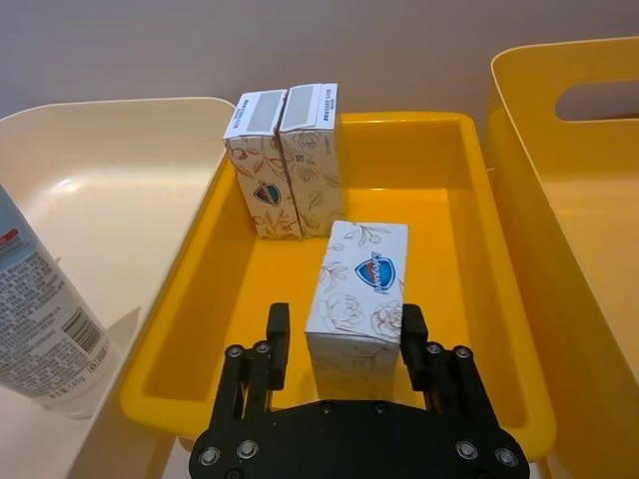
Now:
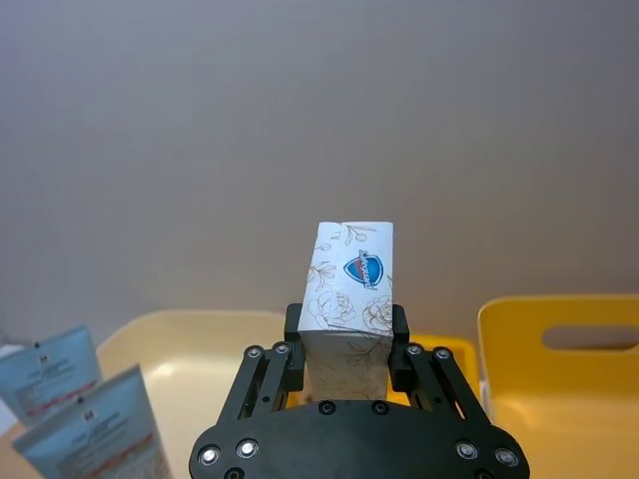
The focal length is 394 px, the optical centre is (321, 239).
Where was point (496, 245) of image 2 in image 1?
out of view
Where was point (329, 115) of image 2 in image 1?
out of view
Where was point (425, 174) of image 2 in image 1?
out of view
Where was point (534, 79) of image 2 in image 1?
out of view
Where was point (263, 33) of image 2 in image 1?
out of view
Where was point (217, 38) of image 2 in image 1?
out of view
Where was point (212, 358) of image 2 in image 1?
[131, 168]
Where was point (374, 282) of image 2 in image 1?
moved
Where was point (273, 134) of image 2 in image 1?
out of view
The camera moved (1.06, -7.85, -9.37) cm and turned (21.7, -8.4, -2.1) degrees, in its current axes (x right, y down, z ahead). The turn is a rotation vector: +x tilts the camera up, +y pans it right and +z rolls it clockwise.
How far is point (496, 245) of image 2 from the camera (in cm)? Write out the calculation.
In image 1: out of view, so can't triangulate
Estimated depth ≈ 36.5 cm
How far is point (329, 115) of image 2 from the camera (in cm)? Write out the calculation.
In image 1: out of view, so can't triangulate
Estimated depth ≈ 35.7 cm
